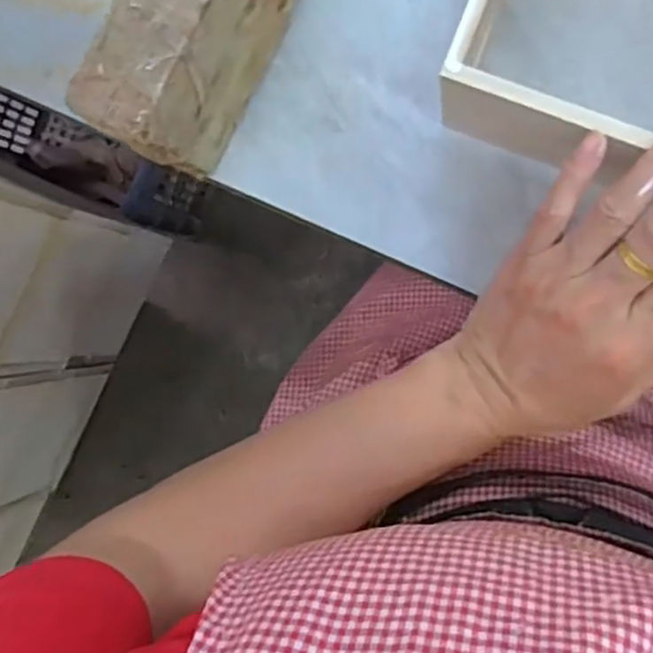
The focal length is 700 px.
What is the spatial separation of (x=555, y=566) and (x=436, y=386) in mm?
127

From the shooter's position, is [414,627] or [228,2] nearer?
[414,627]

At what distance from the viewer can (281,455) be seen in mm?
343

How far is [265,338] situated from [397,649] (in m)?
0.895

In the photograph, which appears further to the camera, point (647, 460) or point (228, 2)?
point (647, 460)

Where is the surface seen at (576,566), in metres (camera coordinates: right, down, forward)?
(0.080, 0.076, 0.227)

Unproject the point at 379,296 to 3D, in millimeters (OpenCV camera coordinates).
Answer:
(40, -24, 515)

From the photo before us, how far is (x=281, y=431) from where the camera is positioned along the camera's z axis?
34.8 centimetres

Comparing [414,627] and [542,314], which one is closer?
[414,627]

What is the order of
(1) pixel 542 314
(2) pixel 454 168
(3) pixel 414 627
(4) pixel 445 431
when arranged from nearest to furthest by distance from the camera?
(3) pixel 414 627 → (1) pixel 542 314 → (4) pixel 445 431 → (2) pixel 454 168

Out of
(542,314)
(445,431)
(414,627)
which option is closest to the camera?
(414,627)

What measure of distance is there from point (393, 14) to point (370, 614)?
320 mm

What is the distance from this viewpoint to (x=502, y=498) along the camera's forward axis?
363 mm

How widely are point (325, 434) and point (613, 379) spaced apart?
0.447 feet

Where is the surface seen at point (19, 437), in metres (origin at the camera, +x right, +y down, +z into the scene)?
(-0.229, 0.080, 0.568)

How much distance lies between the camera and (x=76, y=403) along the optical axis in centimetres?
63.9

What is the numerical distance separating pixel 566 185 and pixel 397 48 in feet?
0.493

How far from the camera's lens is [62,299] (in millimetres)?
537

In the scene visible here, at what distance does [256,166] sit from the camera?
406 mm

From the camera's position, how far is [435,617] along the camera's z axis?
20.7 centimetres

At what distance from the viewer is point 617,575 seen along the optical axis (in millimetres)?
224

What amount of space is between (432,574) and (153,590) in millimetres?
135

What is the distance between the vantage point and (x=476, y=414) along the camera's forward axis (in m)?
0.335
